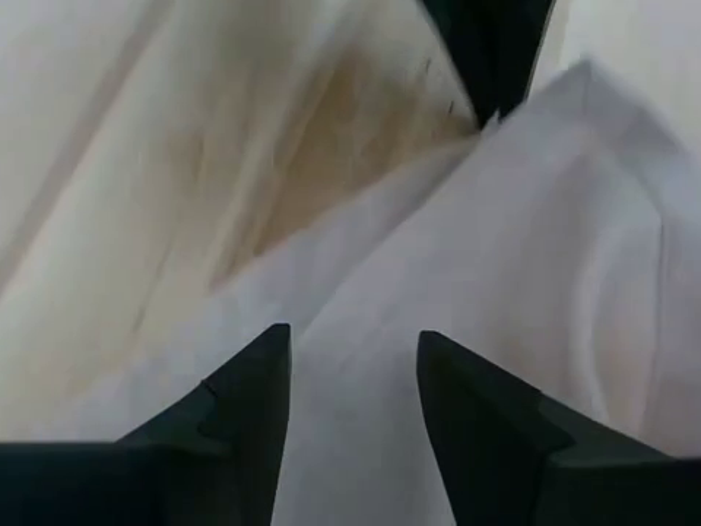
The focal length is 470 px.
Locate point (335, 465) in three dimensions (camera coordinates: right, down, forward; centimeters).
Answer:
(-0.4, 5.1, 11.9)

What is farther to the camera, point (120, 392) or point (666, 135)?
point (666, 135)

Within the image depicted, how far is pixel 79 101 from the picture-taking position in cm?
13.5

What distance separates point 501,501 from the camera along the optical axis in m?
0.07

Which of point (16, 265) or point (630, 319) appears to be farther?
point (630, 319)

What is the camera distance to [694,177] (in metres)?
0.17

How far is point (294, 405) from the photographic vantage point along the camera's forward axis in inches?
4.77

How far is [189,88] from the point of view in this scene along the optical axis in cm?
14.3

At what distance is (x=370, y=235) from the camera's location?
0.14 m

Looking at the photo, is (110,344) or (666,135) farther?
(666,135)

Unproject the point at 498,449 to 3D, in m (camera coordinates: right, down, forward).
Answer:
(0.022, 0.028, 0.071)

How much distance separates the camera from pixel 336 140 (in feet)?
0.48

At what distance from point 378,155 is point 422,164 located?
1.4 centimetres

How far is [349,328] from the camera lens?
0.13 m

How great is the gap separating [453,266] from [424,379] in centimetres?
4.8

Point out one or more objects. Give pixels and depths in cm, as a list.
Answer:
- towel [545,278]: 14.3 cm

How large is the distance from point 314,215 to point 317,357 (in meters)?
0.04

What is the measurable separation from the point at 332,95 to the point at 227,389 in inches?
4.36
